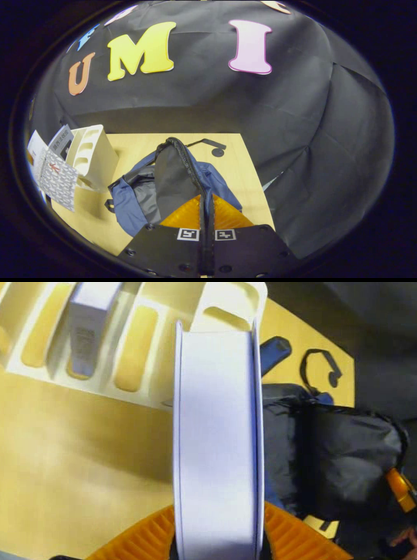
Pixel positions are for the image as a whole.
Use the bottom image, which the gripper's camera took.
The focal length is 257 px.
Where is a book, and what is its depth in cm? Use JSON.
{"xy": [215, 460], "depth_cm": 10.0}
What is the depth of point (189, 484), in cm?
9.8
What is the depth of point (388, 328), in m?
0.575
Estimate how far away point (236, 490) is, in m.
0.099
